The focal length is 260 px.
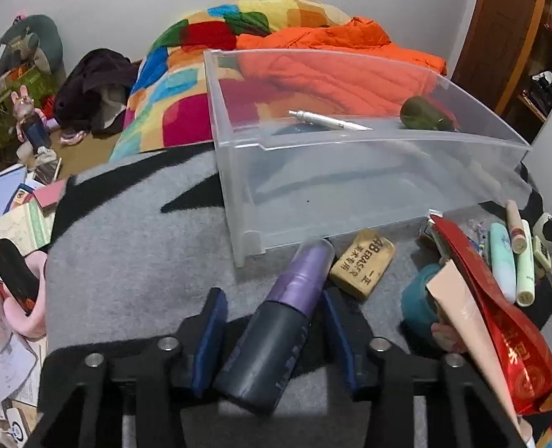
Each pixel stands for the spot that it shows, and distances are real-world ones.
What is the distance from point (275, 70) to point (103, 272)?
20.9cm

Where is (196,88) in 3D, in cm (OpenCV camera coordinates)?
(-15.5, -26.8, 44.1)

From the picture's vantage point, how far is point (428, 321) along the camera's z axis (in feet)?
0.335

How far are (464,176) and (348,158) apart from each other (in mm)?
107

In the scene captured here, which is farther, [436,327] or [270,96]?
[270,96]

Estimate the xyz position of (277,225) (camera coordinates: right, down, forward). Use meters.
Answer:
(0.001, 0.001, 0.127)

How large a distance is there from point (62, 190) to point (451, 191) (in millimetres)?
305

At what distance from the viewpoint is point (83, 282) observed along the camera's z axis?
122mm

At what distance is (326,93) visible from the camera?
231 millimetres

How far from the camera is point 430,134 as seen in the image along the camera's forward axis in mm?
104

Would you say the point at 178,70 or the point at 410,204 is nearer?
the point at 410,204

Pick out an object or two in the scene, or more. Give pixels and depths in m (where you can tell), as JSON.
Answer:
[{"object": "clear plastic box", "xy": [359, 194]}, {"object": "silver pen", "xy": [330, 120], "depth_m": 0.226}, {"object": "green bottle", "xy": [423, 114], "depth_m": 0.222}, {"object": "teal roll", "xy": [418, 299], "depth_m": 0.111}, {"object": "grey blanket", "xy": [128, 278], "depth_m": 0.124}, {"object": "eraser", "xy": [364, 267], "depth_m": 0.128}]

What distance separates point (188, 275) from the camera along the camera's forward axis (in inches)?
5.08

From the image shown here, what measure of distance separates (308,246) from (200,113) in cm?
31.3

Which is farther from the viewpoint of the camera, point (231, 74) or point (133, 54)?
point (133, 54)

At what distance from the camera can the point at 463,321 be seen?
3.15 inches

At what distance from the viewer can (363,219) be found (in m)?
0.147

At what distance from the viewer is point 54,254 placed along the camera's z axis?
13.7 centimetres
